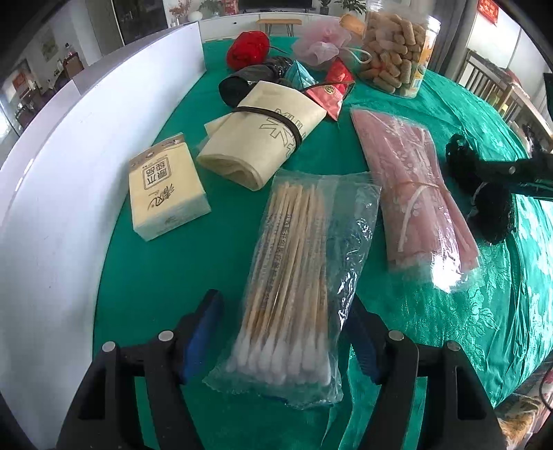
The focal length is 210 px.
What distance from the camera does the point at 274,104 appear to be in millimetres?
149

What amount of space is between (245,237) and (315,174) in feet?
0.23

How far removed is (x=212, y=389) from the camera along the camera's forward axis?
97 mm

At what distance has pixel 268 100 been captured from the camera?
15.0 cm

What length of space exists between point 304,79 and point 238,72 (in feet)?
0.22

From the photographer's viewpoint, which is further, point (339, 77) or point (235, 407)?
point (339, 77)

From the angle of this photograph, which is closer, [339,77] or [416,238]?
[416,238]

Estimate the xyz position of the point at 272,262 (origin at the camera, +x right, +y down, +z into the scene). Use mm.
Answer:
(-4, 12, 107)

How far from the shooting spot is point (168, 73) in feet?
0.56

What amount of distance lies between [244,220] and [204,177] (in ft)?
0.18

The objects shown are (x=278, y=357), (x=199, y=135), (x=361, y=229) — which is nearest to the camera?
(x=278, y=357)

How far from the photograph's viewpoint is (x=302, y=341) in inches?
3.38

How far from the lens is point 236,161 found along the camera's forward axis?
130 millimetres

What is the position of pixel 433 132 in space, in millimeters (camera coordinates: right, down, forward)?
(195, -134, 195)

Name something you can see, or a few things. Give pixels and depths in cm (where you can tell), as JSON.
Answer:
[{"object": "red ball", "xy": [247, 52]}, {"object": "snack jar", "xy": [397, 52]}, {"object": "pink mesh puff", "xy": [318, 45]}, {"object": "white board", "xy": [69, 149]}, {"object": "pink patterned pack", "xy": [411, 187], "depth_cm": 12.3}, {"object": "tissue pack", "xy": [166, 190], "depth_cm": 12.3}]

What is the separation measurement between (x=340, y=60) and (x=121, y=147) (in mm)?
284

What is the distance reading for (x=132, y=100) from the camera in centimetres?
13.3

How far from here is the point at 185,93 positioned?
0.22 meters
